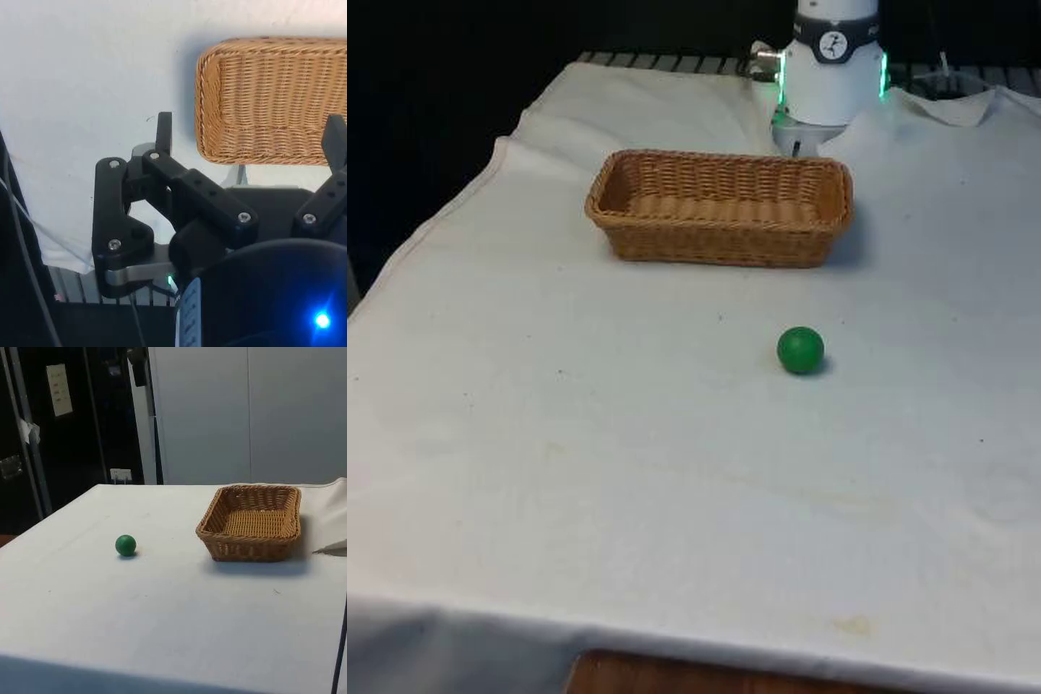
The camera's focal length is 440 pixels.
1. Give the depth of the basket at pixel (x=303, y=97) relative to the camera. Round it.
Approx. 61 centimetres
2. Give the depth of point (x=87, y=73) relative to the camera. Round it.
Approx. 62 centimetres
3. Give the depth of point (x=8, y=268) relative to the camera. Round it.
Approx. 120 centimetres
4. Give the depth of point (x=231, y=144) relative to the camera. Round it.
Approx. 64 centimetres
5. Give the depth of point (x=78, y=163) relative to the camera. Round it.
Approx. 74 centimetres
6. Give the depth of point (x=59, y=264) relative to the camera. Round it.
Approx. 97 centimetres
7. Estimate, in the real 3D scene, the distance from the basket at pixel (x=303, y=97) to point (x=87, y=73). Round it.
Approx. 30 centimetres
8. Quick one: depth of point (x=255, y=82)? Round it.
Approx. 59 centimetres
